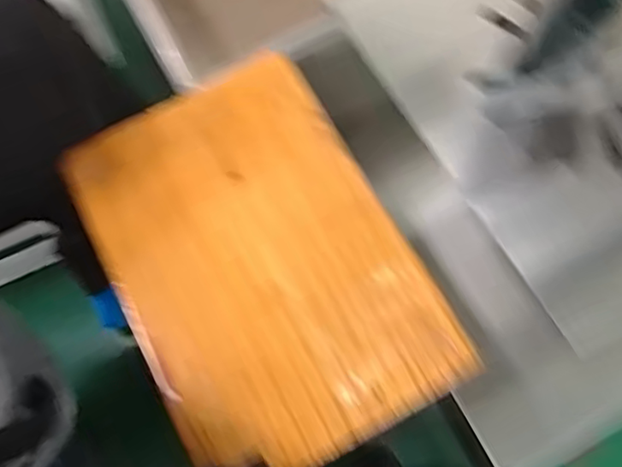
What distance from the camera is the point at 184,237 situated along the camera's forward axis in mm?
482

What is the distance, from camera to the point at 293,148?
1.643 feet

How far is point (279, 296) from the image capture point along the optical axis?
45.4 centimetres

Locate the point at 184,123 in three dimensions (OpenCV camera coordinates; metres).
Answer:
(-0.107, -0.093, 0.520)

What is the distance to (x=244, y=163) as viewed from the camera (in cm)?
50.0

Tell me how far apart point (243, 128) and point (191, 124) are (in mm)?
46

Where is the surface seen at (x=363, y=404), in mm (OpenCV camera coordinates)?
(35, 116, 430)

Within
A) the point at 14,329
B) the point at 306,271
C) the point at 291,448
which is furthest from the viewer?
the point at 14,329

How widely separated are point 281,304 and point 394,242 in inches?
3.92

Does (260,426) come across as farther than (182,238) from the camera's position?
No

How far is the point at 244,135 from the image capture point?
508 mm

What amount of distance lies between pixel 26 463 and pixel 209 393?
13.1 cm

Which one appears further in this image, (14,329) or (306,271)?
(14,329)

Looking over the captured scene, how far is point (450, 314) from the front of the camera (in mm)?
457

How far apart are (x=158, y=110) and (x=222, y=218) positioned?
125mm

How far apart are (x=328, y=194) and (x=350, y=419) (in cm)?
16.6

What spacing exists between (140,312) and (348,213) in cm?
17.1

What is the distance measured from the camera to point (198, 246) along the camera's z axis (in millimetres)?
478

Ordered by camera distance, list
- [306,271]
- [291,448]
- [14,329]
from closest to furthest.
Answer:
[291,448] → [306,271] → [14,329]

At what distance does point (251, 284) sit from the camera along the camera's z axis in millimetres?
459

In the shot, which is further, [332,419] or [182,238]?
[182,238]

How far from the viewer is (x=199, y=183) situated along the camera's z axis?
49.7 cm

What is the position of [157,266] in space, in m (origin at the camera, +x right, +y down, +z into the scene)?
(-0.117, 0.024, 0.477)
